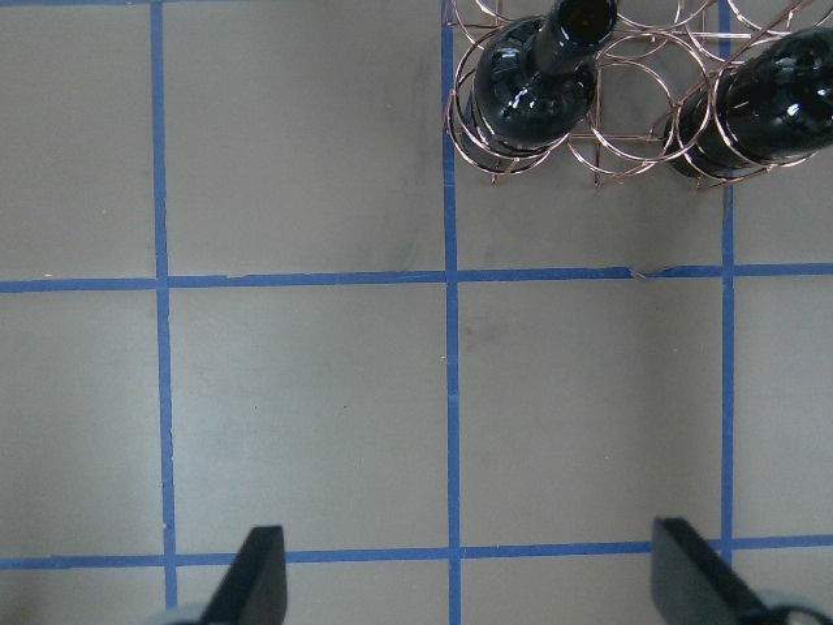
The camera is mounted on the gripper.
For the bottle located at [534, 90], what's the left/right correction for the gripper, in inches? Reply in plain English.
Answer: The arm's lateral step to align the jaws with the bottle located at [534, 90] is 2.0in to the right.
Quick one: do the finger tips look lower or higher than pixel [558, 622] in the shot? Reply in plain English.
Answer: In the shot, the finger tips appear higher than pixel [558, 622].
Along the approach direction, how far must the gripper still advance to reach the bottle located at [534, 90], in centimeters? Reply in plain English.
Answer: Measured along the approach axis, the fingertips are short of the bottle located at [534, 90] by 18.2cm.
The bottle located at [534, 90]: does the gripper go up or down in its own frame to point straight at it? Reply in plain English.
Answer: For pointing at the bottle located at [534, 90], the required vertical shift in the gripper's own frame is up.
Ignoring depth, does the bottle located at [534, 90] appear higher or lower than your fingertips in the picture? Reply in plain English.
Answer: The bottle located at [534, 90] is higher in the picture.
